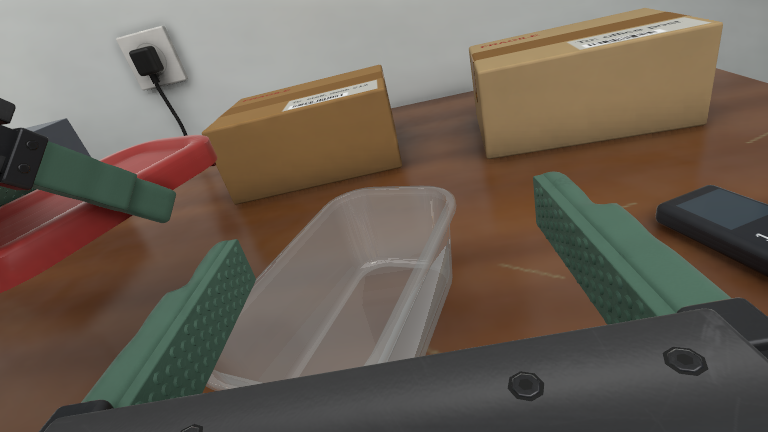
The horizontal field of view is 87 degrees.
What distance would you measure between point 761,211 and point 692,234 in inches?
1.44

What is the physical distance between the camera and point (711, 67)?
350mm

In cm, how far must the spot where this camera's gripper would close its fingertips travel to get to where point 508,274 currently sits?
14.0

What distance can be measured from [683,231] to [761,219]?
0.04 metres

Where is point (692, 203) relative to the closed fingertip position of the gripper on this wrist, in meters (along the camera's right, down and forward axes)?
(0.195, -0.014, 0.104)

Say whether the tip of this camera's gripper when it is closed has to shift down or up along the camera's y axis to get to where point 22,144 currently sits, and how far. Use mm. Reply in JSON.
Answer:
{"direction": "up", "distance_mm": 37}

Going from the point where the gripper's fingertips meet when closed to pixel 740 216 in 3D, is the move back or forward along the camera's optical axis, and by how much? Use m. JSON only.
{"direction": "forward", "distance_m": 0.084}

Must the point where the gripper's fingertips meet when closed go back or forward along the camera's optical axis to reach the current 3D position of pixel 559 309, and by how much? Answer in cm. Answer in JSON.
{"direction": "forward", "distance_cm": 7.6}

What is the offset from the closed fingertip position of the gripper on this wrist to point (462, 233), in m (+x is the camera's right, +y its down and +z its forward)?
(0.061, 0.008, 0.163)

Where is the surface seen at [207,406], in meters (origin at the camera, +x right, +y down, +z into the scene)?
(-0.029, 0.031, 0.066)

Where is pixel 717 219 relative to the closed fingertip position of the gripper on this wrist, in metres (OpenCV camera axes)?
(0.196, -0.004, 0.086)

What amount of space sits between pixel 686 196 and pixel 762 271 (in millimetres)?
66

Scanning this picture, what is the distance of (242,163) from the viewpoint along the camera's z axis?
44.3cm

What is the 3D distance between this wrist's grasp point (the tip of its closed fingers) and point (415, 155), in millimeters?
333

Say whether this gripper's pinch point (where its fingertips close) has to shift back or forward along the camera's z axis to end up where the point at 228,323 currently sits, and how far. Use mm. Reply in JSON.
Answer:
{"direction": "back", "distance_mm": 19}

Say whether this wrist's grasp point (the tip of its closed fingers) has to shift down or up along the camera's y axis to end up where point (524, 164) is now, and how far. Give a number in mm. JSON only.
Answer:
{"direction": "up", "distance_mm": 56}

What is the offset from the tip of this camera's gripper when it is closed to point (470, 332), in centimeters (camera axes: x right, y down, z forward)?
(4.8, 6.0, 7.6)

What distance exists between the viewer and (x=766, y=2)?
579 millimetres

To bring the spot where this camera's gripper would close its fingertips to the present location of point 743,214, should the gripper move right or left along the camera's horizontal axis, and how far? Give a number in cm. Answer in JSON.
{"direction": "right", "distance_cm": 21.0}

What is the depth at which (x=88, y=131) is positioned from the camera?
73.6 cm
